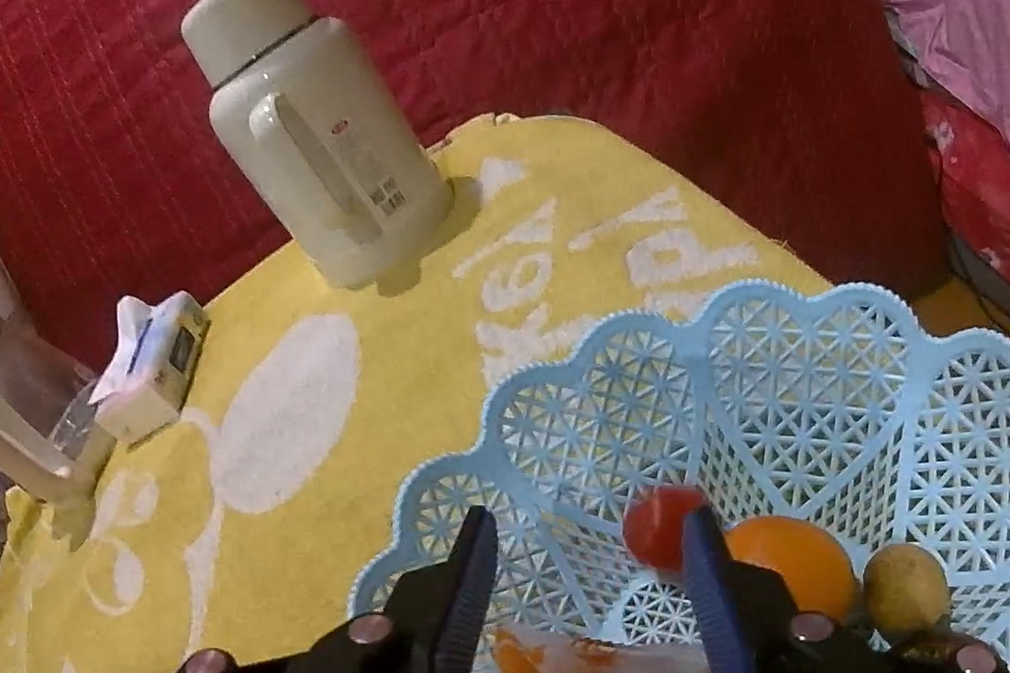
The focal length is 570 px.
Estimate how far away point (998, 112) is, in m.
0.726
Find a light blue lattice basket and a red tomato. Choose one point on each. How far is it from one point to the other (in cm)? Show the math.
Light blue lattice basket: at (827, 412), depth: about 17.2 cm
Red tomato: at (654, 515), depth: about 16.5 cm
Gap in the image plane: about 6.6 cm
Depth gap = 17.2 - 16.5 = 0.7 cm
Straight-line distance = sqrt(gap in the image plane^2 + depth gap^2) = sqrt(6.6^2 + 0.7^2) = 6.6 cm
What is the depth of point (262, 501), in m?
0.282
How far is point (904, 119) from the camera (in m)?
0.904
